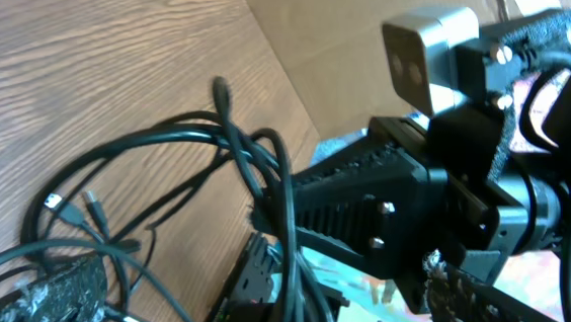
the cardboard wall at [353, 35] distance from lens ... 70.5 cm
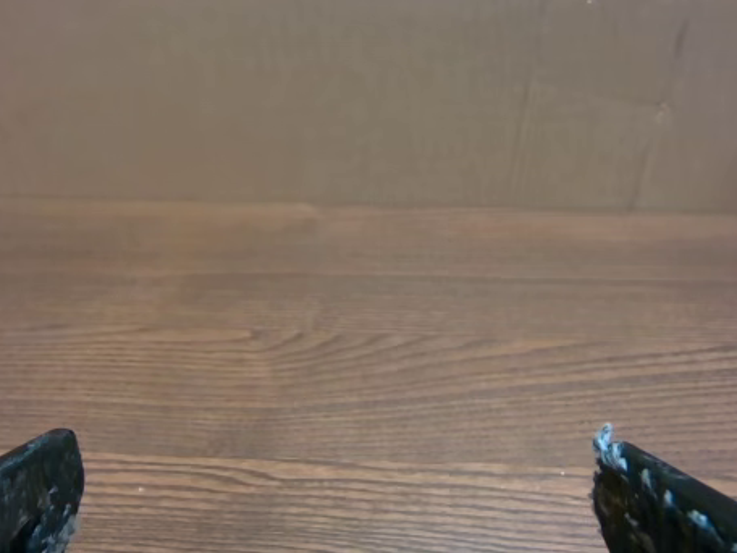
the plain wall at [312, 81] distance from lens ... 55.9 cm
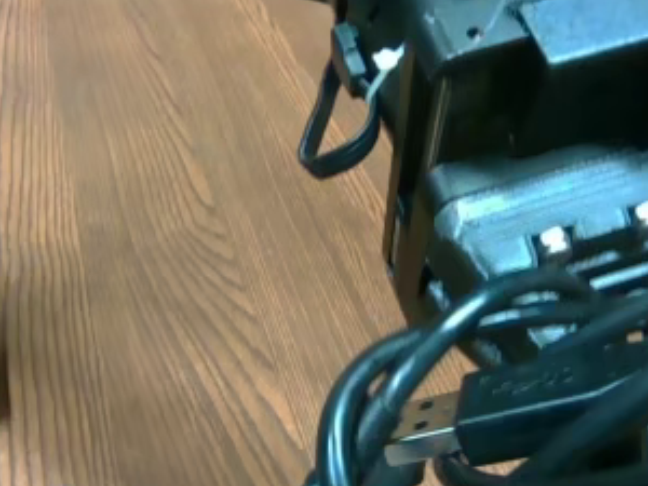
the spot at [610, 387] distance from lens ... 10.1 cm
